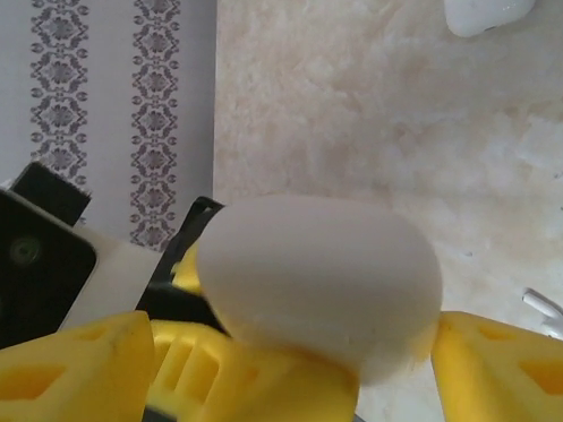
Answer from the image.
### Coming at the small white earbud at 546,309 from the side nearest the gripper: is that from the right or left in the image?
left

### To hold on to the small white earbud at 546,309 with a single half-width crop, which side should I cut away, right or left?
left

